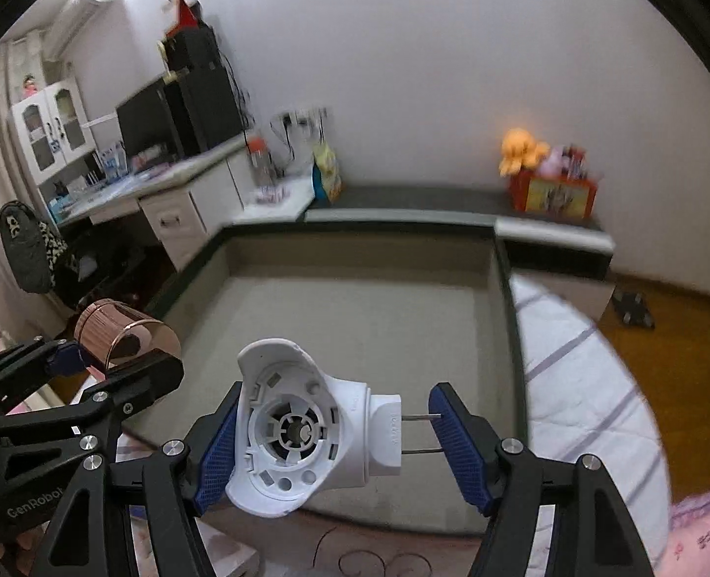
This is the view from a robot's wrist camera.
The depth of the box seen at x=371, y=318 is twenty-four centimetres.
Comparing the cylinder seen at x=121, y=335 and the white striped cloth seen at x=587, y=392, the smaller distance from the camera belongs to the cylinder.
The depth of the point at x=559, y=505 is five centimetres.
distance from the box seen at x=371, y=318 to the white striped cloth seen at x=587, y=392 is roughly eighteen centimetres
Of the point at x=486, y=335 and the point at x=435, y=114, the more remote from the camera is the point at x=435, y=114.
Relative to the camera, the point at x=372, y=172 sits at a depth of one hundred twenty-one centimetres.
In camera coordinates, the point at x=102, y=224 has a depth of one hundred twenty-six centimetres.
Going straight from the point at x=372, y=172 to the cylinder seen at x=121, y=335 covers one hundred twenty-four centimetres.
